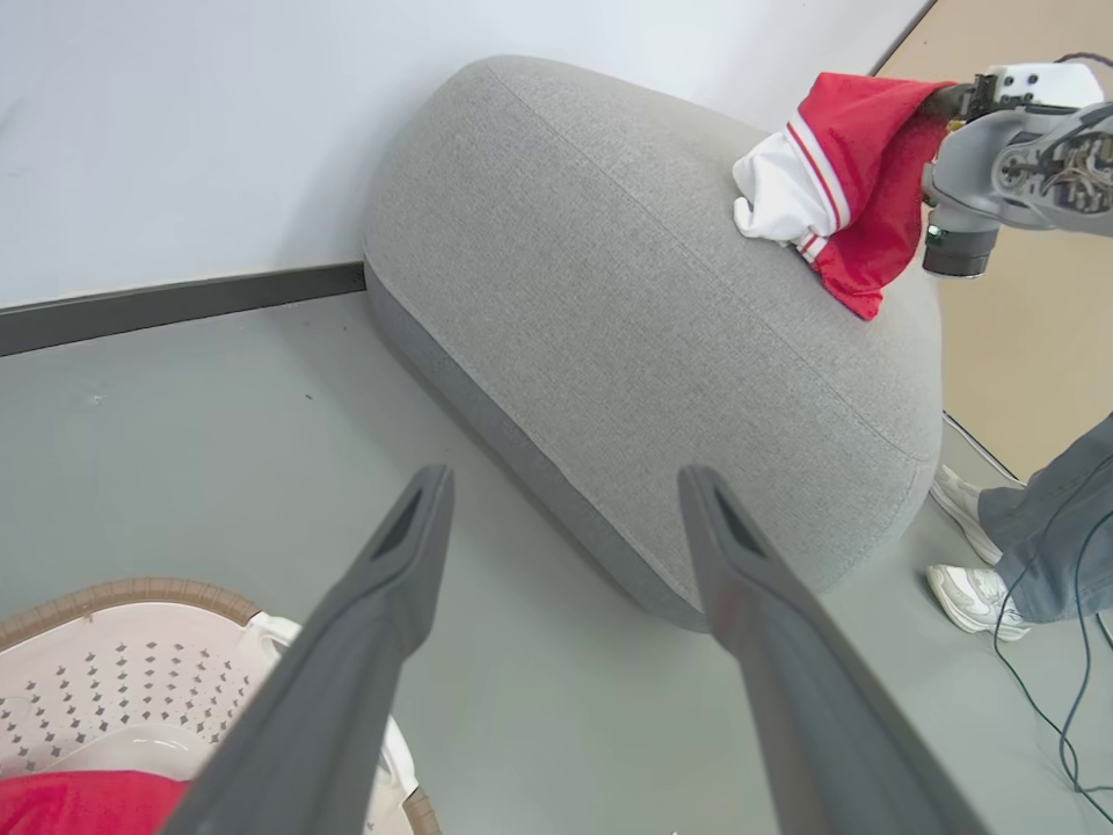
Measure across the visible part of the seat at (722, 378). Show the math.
True span ≈ 51.8 cm
Endpoints: (440, 86), (885, 546)
Span in pixels = √((885 − 440)² + (546 − 86)²) = 640 px
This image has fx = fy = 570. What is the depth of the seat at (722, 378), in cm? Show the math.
Depth = focal length × true span / span in pixels = 570 × 51.8 / 640 = 46.1 cm
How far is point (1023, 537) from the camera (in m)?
1.047
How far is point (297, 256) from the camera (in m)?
0.581
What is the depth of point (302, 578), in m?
0.438
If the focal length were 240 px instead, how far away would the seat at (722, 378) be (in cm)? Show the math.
Depth = focal length × true span / span in pixels = 240 × 51.8 / 640 = 19.4 cm
